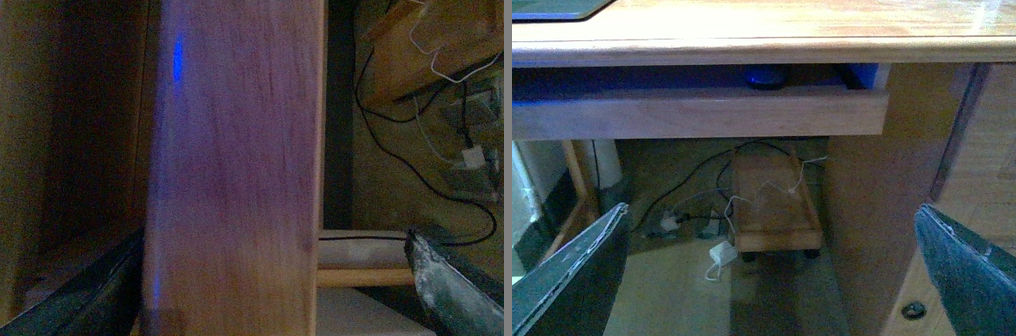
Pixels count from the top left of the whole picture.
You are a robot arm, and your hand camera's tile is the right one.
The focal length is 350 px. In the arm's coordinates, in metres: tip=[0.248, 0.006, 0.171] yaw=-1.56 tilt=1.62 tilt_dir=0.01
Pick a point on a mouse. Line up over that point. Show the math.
Mouse: pixel (767, 78)
Going straight down, the gripper lands at: (768, 275)
Error right in the image ≈ 0.017 m
Error up in the image ≈ 0.270 m
Image right, in the arm's axes = (cos(yaw), sin(yaw)) = (cos(-1.56), sin(-1.56)) = (0.011, -1.000)
Image up, in the arm's axes = (-sin(yaw), cos(yaw)) = (1.000, 0.011)
Move = error right × image right + error up × image up = 0.017 × (0.011, -1.000) + 0.270 × (1.000, 0.011) = (0.270, -0.014) m
Target = tip + move = (0.248, 0.006) + (0.270, -0.014) = (0.518, -0.008) m
Distance to move = √(0.270² + (-0.014)²) = 0.270 m
Lined up before the move (within 0.02 m)? 0.270 ≥ 0.02, so no
